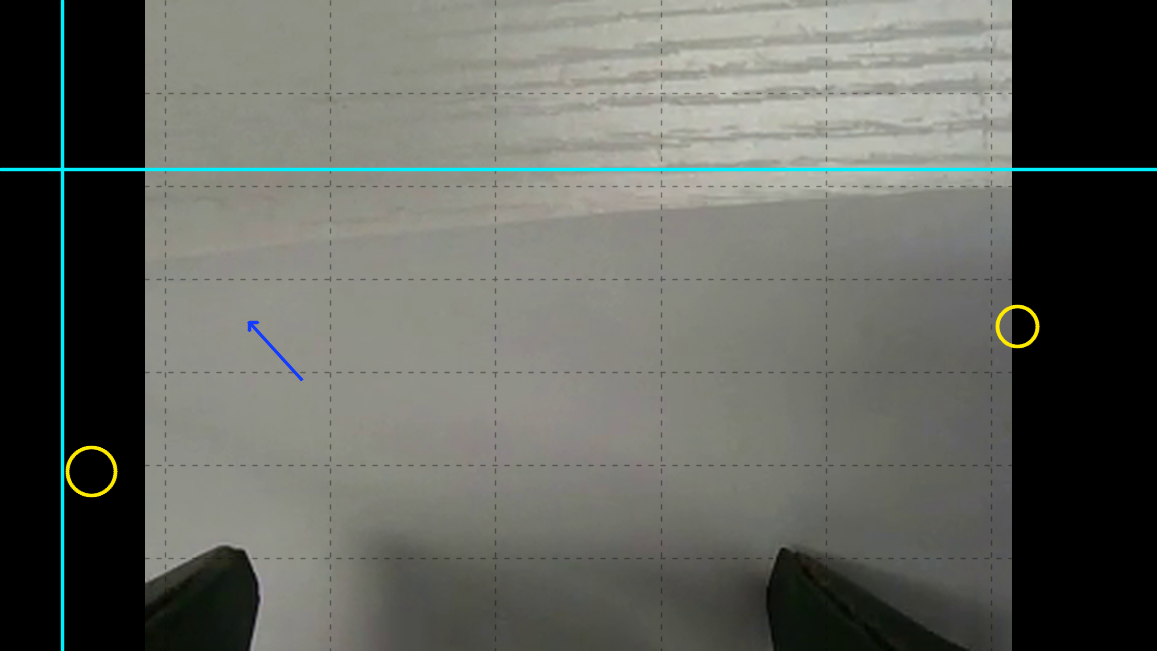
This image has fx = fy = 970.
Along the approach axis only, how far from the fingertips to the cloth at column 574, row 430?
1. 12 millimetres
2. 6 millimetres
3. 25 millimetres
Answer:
3
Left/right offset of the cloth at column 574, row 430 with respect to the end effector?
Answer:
Right by 10 millimetres
